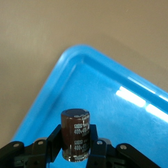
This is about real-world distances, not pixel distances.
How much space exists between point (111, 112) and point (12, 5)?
26.5 cm

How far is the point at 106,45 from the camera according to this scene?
0.246 m

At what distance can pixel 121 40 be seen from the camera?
24.6 centimetres

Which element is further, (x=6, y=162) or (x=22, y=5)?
(x=22, y=5)

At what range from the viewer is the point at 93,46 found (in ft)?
0.807

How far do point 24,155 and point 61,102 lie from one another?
0.142 metres

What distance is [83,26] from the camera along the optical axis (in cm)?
24.6

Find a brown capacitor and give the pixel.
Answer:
[75, 134]

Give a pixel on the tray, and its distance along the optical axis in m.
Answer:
[48,91], 0.215 m

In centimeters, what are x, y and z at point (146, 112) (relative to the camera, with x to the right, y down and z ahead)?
(11.3, 5.2, 24.4)

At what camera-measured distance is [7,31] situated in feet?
0.809

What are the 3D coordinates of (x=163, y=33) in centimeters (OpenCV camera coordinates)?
(14.3, -9.1, 24.5)

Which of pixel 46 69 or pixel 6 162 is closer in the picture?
pixel 6 162

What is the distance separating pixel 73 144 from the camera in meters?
0.125

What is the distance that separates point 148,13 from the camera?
0.803 feet

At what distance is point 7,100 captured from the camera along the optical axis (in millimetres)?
247

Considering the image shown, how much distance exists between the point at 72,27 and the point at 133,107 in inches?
7.20

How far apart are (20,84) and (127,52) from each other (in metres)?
0.203
